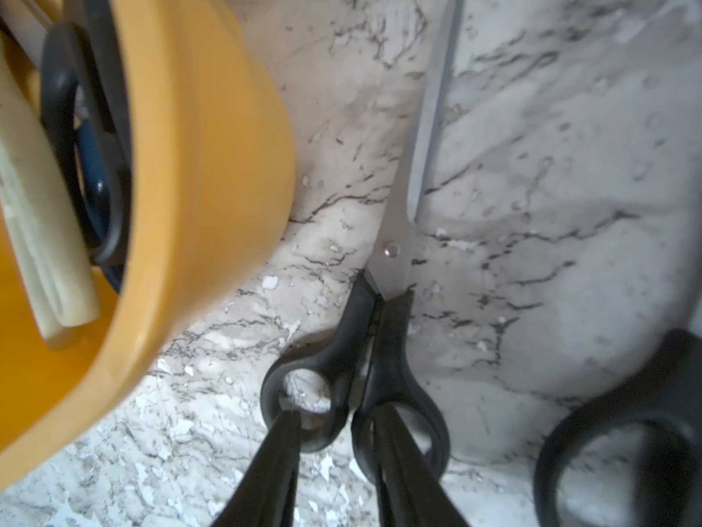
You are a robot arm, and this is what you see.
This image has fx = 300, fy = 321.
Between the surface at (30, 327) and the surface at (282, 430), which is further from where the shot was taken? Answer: The surface at (30, 327).
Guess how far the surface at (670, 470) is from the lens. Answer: 8.2 centimetres.
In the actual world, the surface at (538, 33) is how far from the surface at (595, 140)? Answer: 2.9 centimetres.
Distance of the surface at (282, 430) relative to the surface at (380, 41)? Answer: 10.5 centimetres.
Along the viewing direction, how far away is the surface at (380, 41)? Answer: 8.4 centimetres.
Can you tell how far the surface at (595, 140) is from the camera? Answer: 7.9 centimetres.
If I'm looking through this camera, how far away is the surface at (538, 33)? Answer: 7.7 centimetres.
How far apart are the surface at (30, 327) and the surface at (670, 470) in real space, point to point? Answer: 22.2 centimetres.
